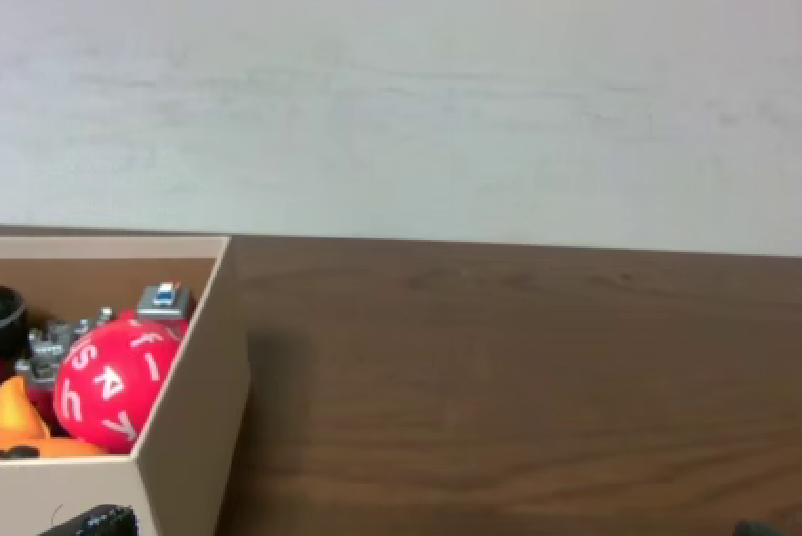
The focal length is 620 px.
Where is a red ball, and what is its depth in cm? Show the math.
Location: (115, 367)
Opposite edges: (82, 439), (136, 321)
Apparent size = √((136 - 82)² + (439 - 321)²) = 130 px
Real size ≈ 5.8 cm
Distance from the camera = focal length × real size / apparent size = 620 × 5.8 / 130 = 27.7 cm
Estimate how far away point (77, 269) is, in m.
0.35
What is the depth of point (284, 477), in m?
0.33
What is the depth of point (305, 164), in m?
0.57
